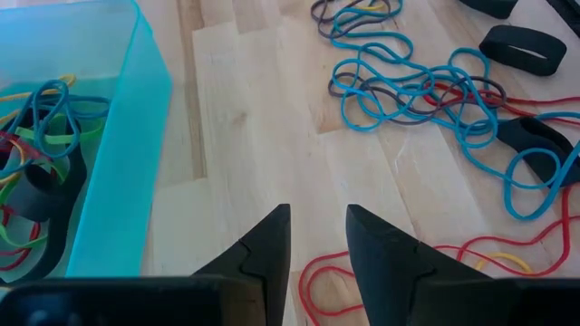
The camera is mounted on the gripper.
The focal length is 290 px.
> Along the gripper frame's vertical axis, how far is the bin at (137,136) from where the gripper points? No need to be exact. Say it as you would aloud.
Seven millimetres up
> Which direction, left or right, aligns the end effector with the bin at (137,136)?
Left
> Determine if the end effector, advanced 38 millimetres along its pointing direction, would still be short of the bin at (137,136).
Yes
